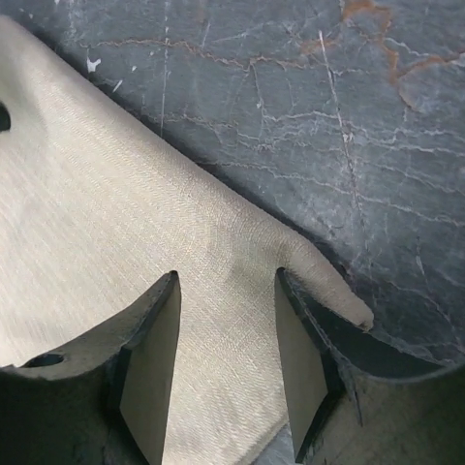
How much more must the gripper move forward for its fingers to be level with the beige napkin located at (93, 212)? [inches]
About 2.4 in along the axis.

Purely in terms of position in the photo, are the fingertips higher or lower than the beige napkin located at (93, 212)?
In the photo, the fingertips appear lower than the beige napkin located at (93, 212).

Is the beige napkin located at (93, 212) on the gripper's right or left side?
Hmm, left.

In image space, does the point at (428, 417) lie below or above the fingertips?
The point at (428, 417) appears below the fingertips in the image.

